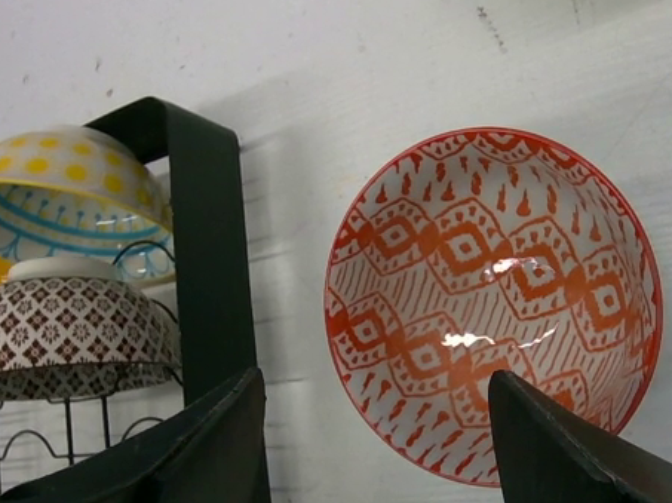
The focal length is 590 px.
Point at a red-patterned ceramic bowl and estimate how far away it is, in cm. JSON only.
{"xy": [490, 252], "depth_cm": 22.8}
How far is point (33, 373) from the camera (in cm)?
32.7
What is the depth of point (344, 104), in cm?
30.8
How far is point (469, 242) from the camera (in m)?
0.23
